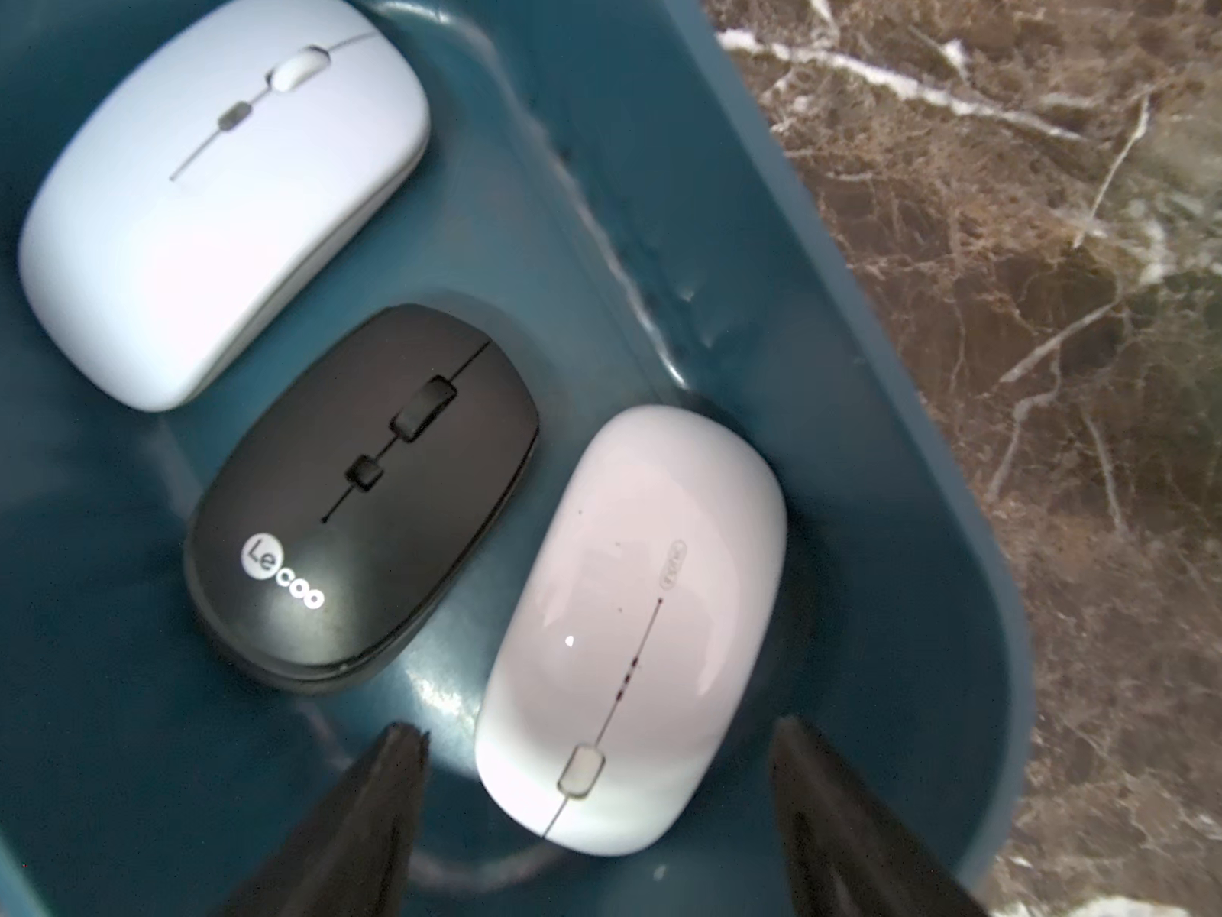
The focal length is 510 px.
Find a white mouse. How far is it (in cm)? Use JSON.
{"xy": [247, 147], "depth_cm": 12.1}
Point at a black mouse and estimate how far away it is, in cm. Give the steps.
Location: (354, 498)
Edges: (252, 426), (458, 566)
Span in pixels = sqrt((458 - 252)**2 + (566 - 426)**2) = 249 px
Physical span ~ 5.7 cm
Depth = focal length * physical span / span in pixels = 510 * 5.7 / 249 = 11.7 cm
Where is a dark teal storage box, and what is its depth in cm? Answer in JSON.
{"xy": [599, 218], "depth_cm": 14.9}
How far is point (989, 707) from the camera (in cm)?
9.3
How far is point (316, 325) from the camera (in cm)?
14.4
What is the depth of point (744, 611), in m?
0.122
